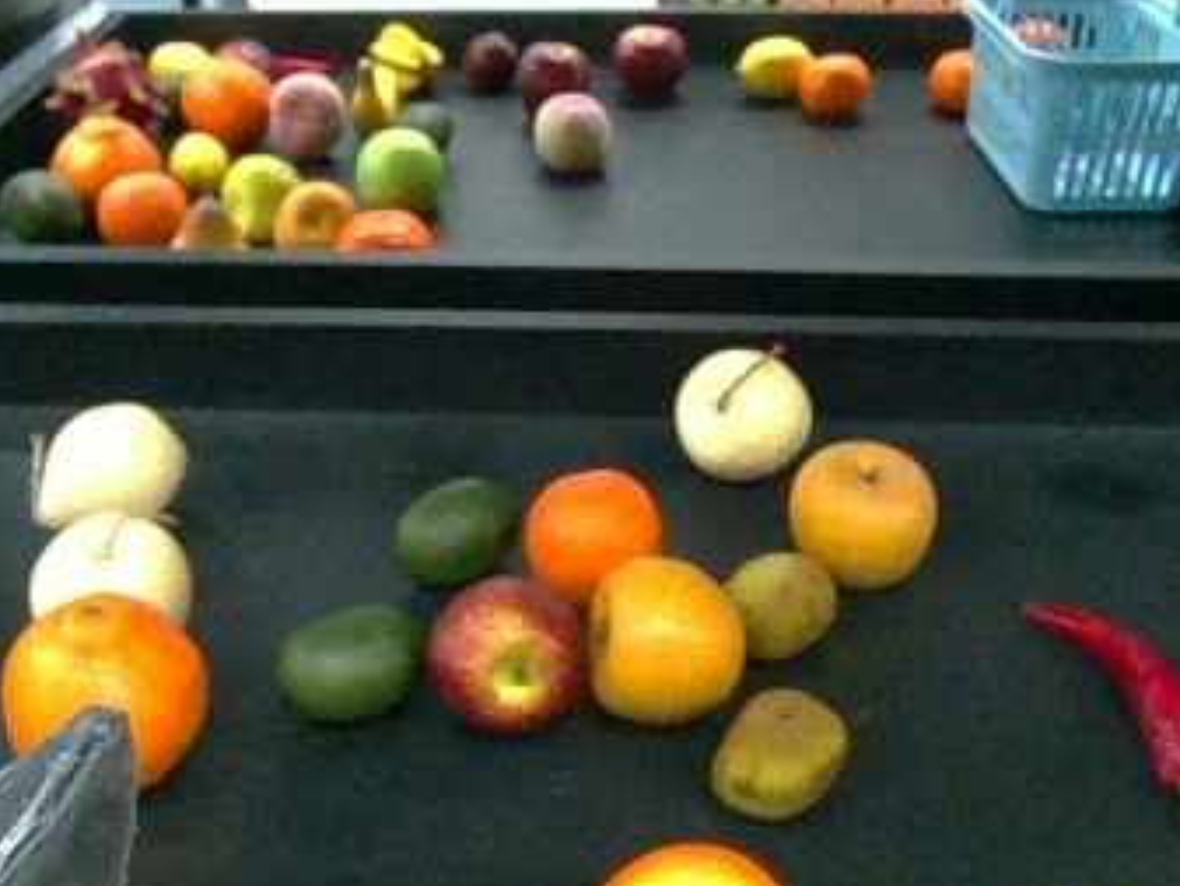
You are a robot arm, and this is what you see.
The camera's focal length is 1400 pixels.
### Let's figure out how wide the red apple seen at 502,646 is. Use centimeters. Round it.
8 centimeters.

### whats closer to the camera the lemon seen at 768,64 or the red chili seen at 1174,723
The red chili.

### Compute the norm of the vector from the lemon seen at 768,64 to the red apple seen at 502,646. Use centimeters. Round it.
113 centimeters.

